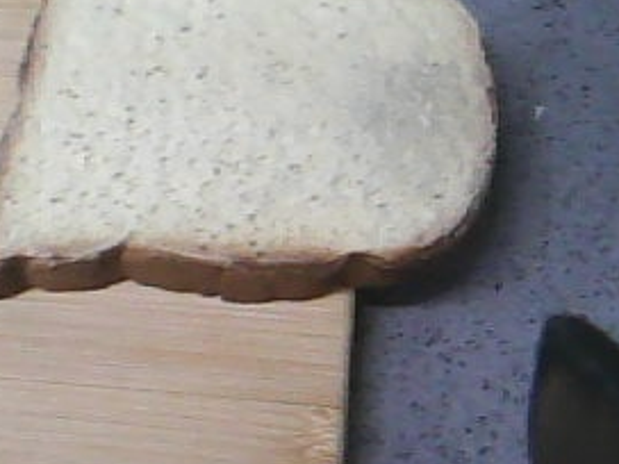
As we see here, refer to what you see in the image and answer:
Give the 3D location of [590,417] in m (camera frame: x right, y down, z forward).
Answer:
(0.024, 0.016, 0.101)

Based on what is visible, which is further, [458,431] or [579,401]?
[458,431]

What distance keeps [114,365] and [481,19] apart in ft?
0.561

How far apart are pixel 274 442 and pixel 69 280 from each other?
69mm

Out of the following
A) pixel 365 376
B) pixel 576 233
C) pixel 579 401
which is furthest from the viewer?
pixel 576 233

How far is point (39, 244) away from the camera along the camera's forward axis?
0.962 feet

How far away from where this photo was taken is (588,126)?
0.351m

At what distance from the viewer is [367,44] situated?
1.070ft

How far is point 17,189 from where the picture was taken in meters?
0.302

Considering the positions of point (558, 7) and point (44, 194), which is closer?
point (44, 194)

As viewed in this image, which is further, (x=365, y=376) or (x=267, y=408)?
(x=365, y=376)

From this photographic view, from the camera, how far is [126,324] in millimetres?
300

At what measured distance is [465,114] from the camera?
1.027 feet

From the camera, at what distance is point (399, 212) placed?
0.298 meters

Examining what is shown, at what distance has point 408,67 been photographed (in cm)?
32.2

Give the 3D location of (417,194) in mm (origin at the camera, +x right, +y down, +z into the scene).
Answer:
(29, -10, 300)

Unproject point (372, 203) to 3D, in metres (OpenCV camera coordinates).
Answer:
(0.017, -0.008, 0.300)

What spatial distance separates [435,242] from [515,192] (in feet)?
0.184

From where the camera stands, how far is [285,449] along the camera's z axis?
283mm

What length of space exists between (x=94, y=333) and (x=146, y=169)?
46mm

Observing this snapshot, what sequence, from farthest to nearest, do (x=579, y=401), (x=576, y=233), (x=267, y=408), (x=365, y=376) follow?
(x=576, y=233), (x=365, y=376), (x=267, y=408), (x=579, y=401)

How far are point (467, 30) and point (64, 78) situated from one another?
11.9cm

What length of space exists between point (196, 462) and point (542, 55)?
0.574 feet
